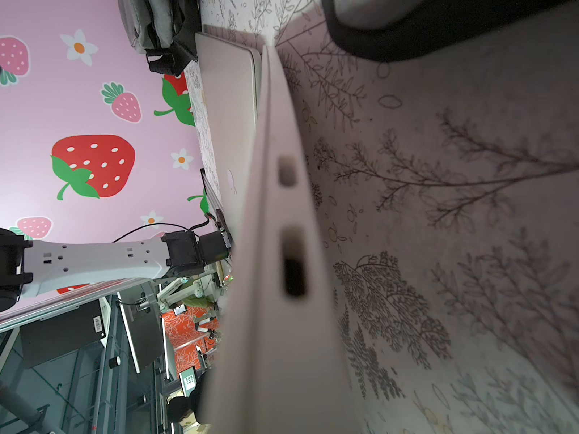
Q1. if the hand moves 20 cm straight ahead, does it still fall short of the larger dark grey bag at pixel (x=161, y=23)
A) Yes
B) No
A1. A

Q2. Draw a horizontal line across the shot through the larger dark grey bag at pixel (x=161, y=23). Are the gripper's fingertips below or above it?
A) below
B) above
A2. A

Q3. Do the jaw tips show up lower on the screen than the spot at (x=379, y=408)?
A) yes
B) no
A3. B

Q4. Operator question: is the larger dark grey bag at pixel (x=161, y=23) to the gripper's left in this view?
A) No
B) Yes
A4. B

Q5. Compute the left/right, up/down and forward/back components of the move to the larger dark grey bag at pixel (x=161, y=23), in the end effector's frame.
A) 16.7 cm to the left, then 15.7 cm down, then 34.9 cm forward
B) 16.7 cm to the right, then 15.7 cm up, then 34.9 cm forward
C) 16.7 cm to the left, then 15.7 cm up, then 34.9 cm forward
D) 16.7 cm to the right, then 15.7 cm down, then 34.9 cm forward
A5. C

